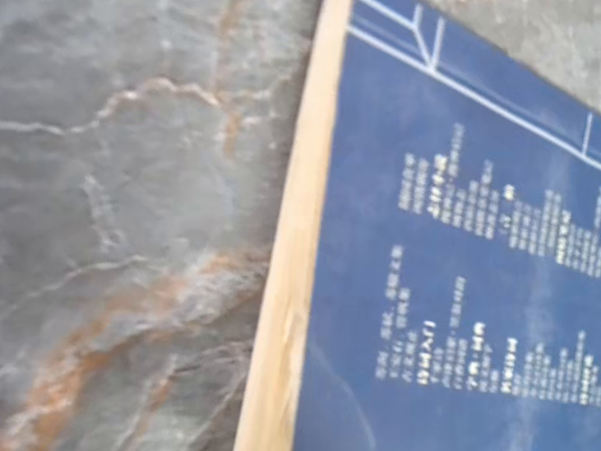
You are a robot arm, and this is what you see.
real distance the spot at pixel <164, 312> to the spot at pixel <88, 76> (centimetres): 3.5
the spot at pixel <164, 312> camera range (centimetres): 9.1
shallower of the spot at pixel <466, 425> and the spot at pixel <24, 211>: spot at pixel <24, 211>
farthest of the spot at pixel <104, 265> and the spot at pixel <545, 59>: spot at pixel <545, 59>
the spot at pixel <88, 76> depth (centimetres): 8.6
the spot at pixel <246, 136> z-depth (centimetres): 9.8
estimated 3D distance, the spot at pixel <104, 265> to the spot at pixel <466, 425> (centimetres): 7.6
